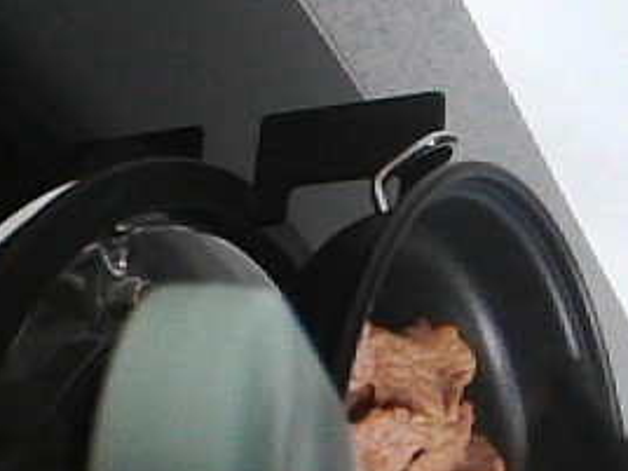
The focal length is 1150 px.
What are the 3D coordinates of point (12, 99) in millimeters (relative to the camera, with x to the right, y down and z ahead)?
(-63, -28, 239)

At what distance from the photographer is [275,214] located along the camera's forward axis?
28.3 cm

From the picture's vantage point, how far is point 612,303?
0.654 meters

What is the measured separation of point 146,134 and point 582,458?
193 mm

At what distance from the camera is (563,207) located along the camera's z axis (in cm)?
58.7

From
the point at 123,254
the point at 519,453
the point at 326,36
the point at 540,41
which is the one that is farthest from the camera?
the point at 540,41

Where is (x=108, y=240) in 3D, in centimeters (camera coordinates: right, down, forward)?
(-4.2, 0.1, 23.6)

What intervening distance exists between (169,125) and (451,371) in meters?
0.096

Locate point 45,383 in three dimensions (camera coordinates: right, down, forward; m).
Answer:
(-0.046, 0.025, 0.199)

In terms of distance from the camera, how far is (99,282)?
232 mm

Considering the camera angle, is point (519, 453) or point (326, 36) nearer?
point (519, 453)

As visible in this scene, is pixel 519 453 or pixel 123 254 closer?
pixel 123 254

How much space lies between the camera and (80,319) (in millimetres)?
223

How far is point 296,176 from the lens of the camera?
0.285 meters

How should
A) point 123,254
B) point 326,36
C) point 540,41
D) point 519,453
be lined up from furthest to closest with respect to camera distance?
point 540,41, point 326,36, point 519,453, point 123,254

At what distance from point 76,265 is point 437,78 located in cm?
25.4

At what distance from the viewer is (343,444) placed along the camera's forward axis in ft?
0.411

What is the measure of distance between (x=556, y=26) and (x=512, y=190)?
241mm

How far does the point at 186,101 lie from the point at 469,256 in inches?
3.34

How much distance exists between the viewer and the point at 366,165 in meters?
0.273

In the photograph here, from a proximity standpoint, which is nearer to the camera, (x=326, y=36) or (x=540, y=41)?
(x=326, y=36)

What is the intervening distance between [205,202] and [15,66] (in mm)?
52

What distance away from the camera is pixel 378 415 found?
0.218 m
